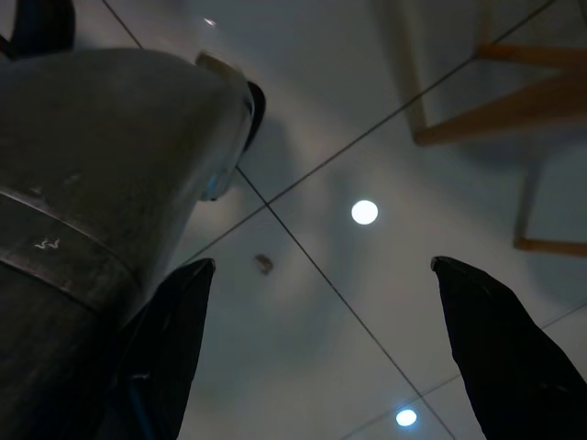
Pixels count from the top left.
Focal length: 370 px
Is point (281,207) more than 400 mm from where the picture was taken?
yes
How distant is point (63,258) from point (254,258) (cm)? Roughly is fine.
~57 cm
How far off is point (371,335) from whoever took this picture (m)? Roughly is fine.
~0.73 m
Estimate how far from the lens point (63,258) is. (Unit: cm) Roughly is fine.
~8 cm
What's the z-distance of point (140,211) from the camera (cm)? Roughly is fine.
~10 cm
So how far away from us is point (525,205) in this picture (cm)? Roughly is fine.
~62 cm
